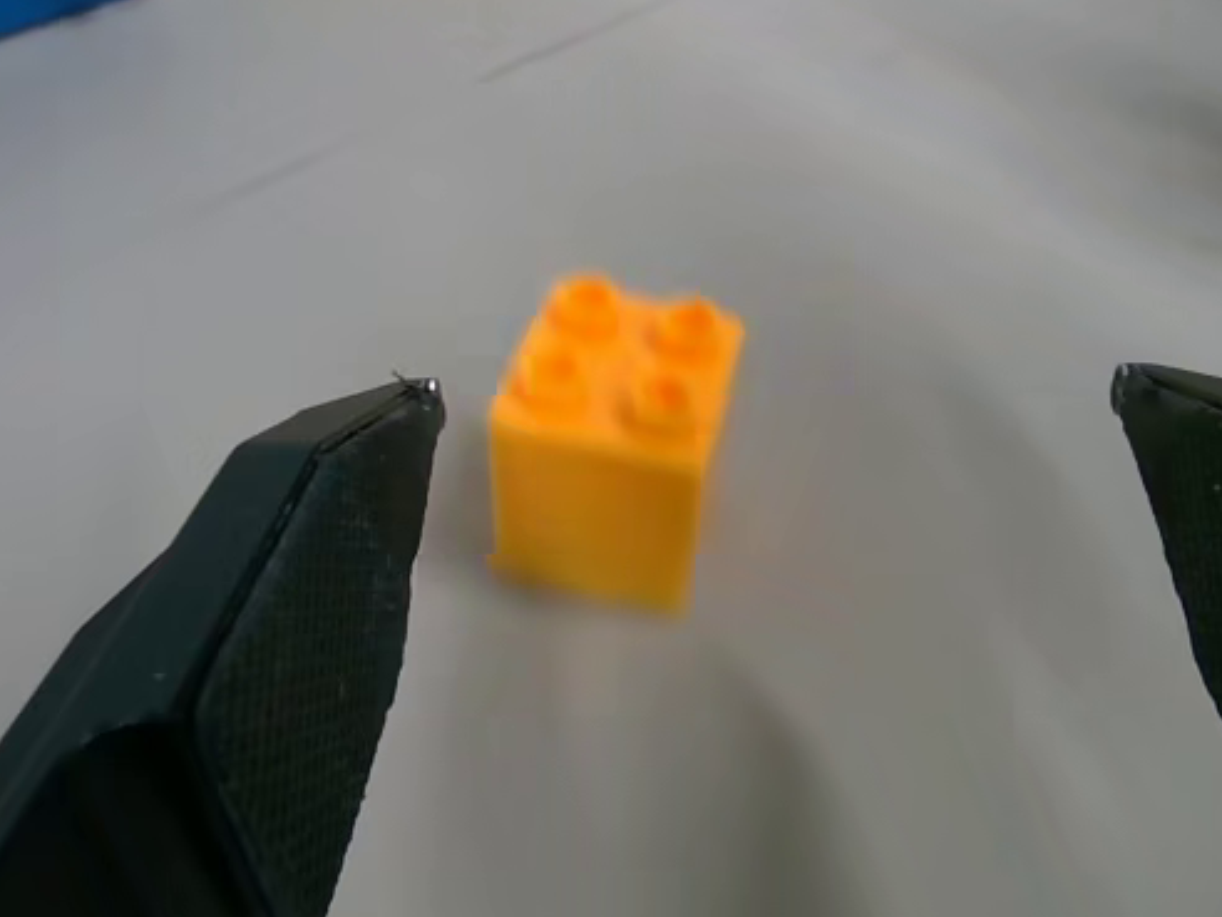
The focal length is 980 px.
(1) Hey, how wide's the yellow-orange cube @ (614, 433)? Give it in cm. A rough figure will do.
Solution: 3 centimetres.
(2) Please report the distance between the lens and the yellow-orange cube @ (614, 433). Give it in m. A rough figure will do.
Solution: 0.13 metres.
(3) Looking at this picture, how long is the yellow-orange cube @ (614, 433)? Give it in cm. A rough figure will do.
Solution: 5 centimetres.
